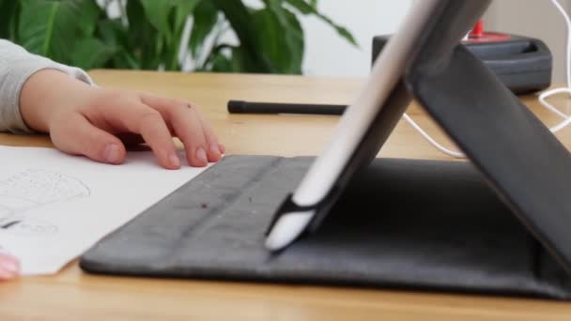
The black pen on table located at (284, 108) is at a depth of 96.0 centimeters.
